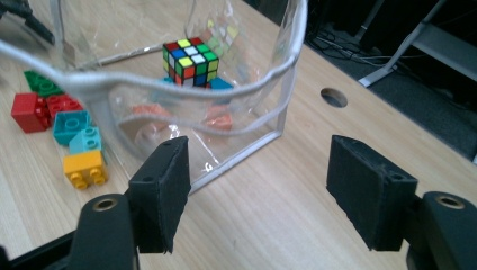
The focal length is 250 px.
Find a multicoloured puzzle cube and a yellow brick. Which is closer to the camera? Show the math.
Multicoloured puzzle cube: at (191, 61), depth ≈ 31.3 cm
Yellow brick: at (84, 171), depth ≈ 22.8 cm
Depths: 22.8 < 31.3
Answer: yellow brick
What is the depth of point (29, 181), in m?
0.239
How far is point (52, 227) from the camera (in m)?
0.220
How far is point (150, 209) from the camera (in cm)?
6.7
